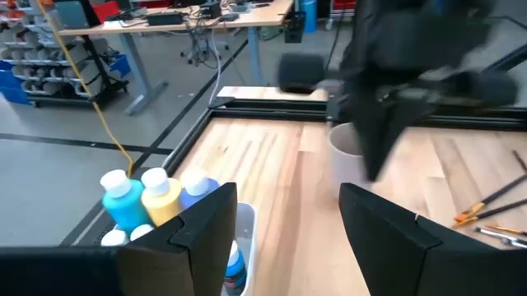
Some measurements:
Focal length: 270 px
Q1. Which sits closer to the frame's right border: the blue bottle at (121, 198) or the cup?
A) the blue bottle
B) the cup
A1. B) the cup

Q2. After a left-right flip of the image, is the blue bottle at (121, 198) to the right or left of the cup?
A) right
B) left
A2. A) right

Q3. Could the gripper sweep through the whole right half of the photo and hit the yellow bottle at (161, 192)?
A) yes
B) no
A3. B) no

